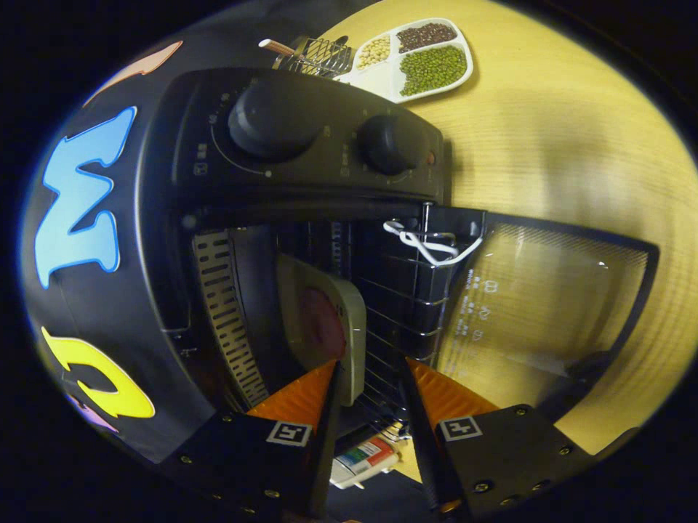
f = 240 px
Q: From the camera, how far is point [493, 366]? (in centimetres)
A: ~15.5 centimetres
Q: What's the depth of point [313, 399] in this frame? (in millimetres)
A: ~93 millimetres
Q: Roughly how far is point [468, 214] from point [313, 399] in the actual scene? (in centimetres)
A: ~14.5 centimetres
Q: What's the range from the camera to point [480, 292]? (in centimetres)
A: ~16.2 centimetres
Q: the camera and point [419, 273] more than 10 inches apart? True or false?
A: false
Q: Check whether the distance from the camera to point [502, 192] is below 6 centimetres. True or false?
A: false
